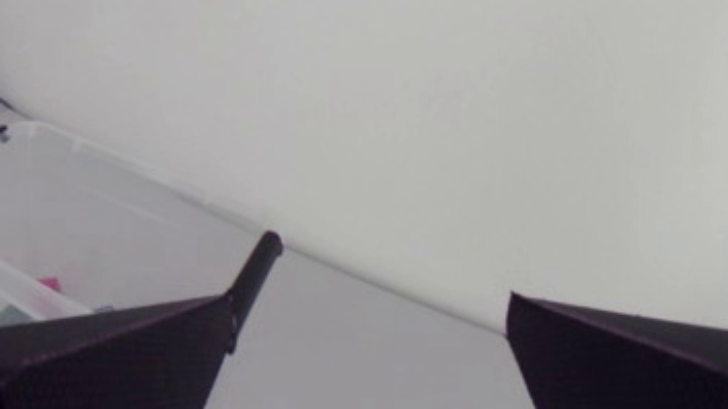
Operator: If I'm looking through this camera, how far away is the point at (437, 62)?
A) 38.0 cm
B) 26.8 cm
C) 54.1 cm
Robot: C
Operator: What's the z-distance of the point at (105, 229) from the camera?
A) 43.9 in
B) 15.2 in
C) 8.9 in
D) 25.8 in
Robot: B
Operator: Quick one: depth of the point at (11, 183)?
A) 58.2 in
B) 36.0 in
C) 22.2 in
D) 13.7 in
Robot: D
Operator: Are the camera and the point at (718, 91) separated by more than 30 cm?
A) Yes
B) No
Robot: A
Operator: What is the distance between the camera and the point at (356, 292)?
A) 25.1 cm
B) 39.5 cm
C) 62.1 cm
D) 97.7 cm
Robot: C
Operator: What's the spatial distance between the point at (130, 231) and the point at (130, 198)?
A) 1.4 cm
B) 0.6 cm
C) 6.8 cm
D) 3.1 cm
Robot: D
